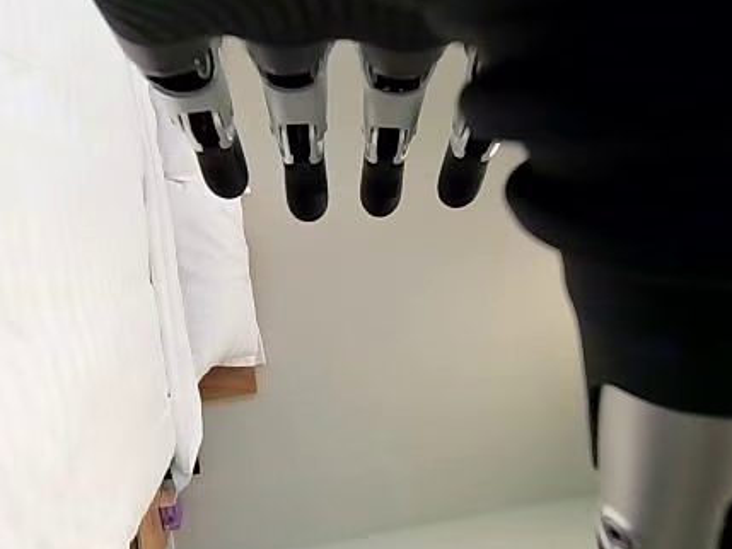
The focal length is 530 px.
How far off is pixel [48, 440] from whoever took this picture? [millimetres] Just the number. 574
Quick one: depth of pixel [429, 517]? [millimetres] Just the number. 1483
whats closer to the camera pixel [21, 217] or pixel [152, 432] pixel [21, 217]
Quick one: depth of pixel [654, 515]? [millimetres] Just the number. 73
camera to pixel [217, 403] distance pls
[millimetres] Just the number. 1394
Pixel [429, 517] is how far from pixel [21, 217]? [millimetres] Just the number. 1310
In this picture, how far from the camera is pixel [226, 440]? [millimetres] Just the number. 1395
